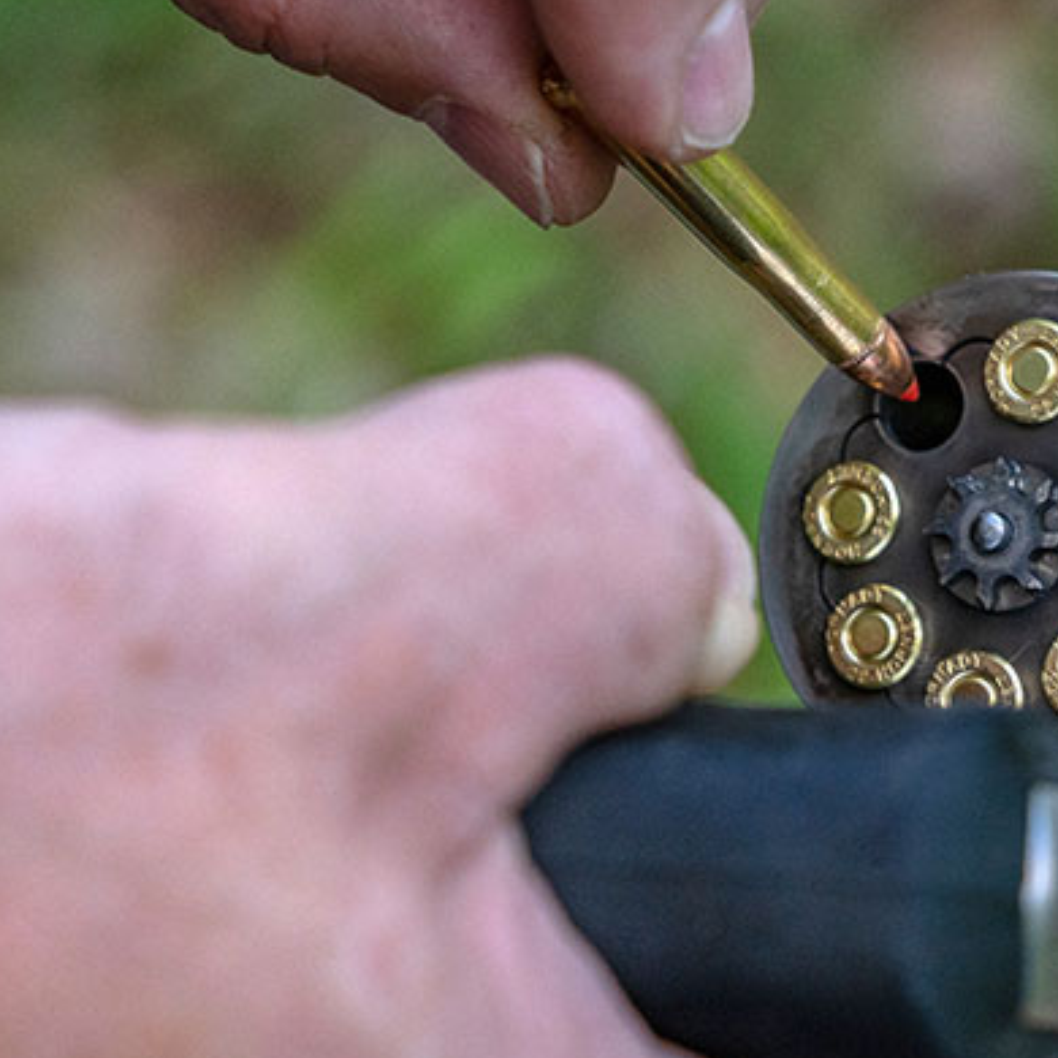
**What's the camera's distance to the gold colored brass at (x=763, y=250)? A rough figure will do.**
around 13in

